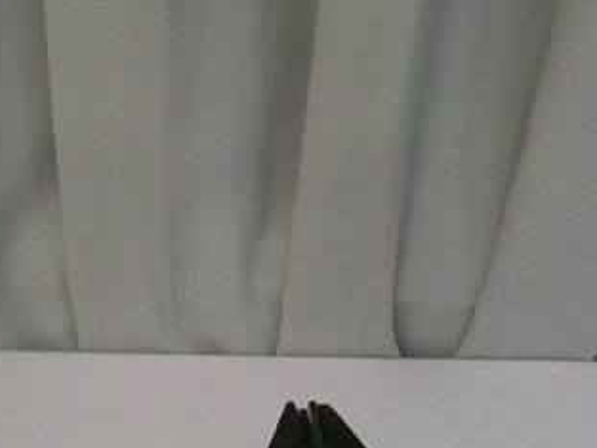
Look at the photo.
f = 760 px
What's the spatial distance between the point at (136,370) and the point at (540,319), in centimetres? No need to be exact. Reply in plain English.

Straight-line distance, the point at (136,370) to the point at (540,319): 27 centimetres.

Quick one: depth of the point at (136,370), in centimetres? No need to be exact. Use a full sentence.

From the lens, the point at (136,370) is about 52 centimetres away.

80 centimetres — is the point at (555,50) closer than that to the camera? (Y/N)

Y

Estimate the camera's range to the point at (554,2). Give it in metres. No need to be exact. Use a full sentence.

In camera coordinates, the point at (554,2) has a depth of 0.41 metres.

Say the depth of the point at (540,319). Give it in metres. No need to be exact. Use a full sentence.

Along the camera's viewing axis, the point at (540,319) is 0.52 metres out.

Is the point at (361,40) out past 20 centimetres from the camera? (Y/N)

Y

